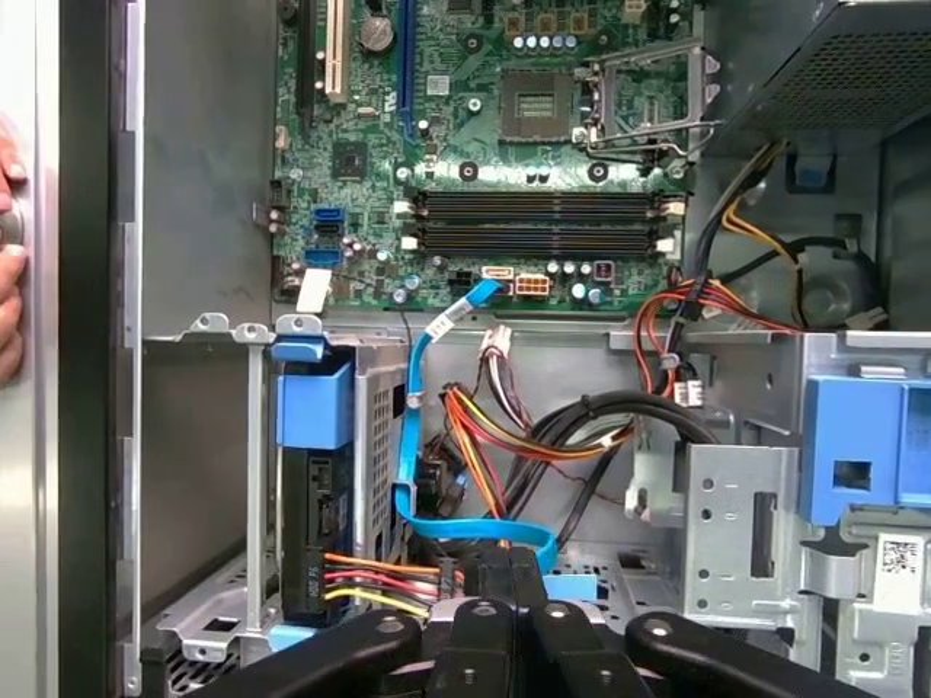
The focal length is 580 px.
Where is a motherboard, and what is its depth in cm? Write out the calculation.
Position in the image: (463, 141)
Endpoints: (275, 156), (688, 156)
Apparent size = 688 - 275 = 413 px
Actual size: about 23.9 cm
Depth = focal length * actual size / apparent size = 580 * 23.9 / 413 = 33.6 cm
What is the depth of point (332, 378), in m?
0.205
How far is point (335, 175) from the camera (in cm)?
34.3
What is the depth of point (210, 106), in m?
0.286
